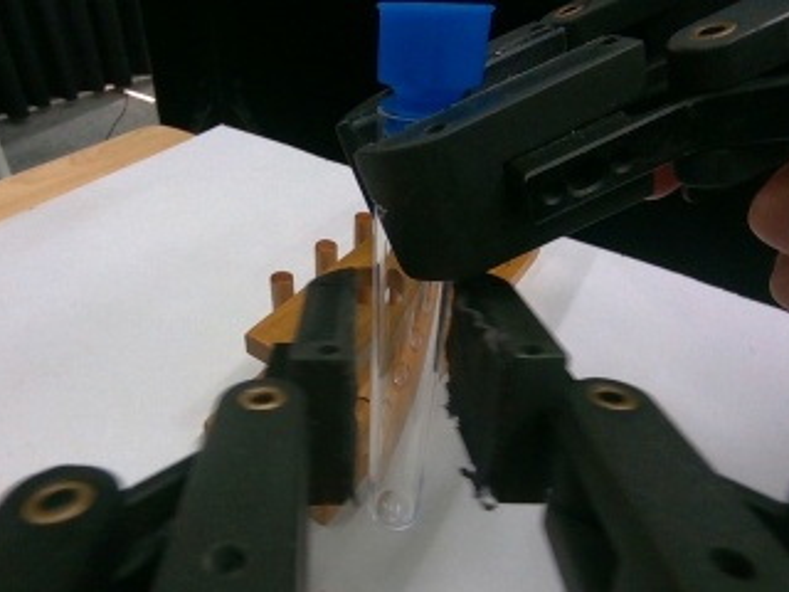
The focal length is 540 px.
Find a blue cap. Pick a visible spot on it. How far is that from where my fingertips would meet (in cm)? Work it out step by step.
Where the fingertips would meet: pixel (400, 332), depth: about 11.4 cm
Blue cap: pixel (432, 48), depth: about 6.5 cm
Ahead = object depth - fingertip depth = 6.5 - 11.4 = -4.9 cm
Right of the fingertips: about 0.0 cm
Down from the fingertips: about -3.8 cm
Distance = sqrt(ahead^2 + right^2 + down^2) = sqrt((-4.9)^2 + 0.0^2 + (-3.8)^2) = 6.2 cm
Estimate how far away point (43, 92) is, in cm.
203.4
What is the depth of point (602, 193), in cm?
7.6
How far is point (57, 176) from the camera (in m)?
0.466
